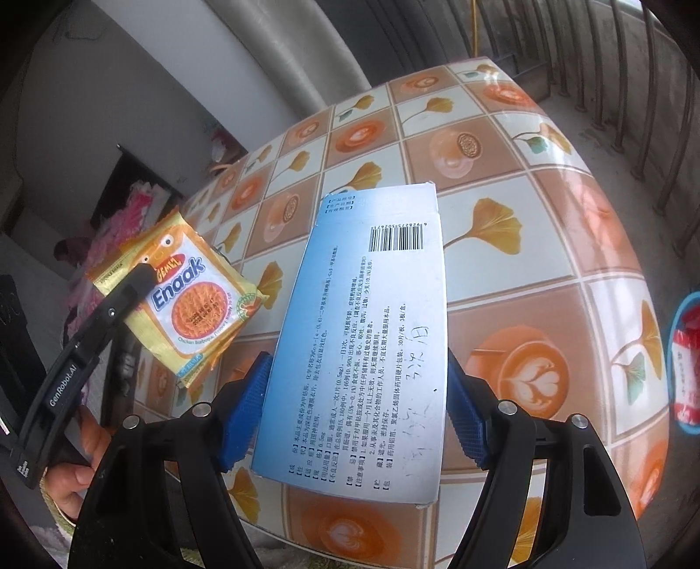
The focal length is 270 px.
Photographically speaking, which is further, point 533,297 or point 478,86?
point 478,86

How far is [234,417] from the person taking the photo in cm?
6.9

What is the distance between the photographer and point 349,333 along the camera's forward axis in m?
0.09

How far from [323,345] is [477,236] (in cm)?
11.8

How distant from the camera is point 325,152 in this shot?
0.29 metres

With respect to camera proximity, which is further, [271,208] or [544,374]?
[271,208]

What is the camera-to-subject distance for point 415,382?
0.257 ft

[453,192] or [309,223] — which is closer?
[453,192]

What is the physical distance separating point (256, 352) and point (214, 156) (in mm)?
1242

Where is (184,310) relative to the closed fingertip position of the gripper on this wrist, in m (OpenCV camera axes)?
(-0.109, -0.022, 0.014)

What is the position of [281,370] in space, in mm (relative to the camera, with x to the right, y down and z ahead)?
(-27, 30, 92)

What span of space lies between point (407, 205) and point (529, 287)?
79mm

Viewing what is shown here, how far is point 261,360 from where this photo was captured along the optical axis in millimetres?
95

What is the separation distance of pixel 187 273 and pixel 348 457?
5.59 inches

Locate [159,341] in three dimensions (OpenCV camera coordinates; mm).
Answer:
(-123, 33, 132)

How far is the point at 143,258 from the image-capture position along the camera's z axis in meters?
0.12

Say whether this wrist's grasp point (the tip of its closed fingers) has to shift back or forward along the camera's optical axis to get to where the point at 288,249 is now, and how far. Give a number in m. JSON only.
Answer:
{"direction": "forward", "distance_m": 0.109}

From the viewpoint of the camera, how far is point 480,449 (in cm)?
6.1

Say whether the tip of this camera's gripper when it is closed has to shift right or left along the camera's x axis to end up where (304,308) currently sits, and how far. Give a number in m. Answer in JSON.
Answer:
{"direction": "left", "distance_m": 0.022}

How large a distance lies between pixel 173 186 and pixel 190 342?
2.19m

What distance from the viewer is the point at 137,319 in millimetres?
120

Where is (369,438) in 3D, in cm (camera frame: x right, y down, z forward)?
(0.3, 4.5, 7.2)

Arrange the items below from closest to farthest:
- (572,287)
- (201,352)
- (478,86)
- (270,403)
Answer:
(270,403) < (572,287) < (201,352) < (478,86)

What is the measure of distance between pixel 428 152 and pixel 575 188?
0.423 ft

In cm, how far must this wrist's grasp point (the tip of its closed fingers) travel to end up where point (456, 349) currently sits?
5.0

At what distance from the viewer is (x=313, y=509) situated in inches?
4.71

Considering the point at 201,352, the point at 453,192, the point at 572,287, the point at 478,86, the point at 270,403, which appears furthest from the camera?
the point at 478,86
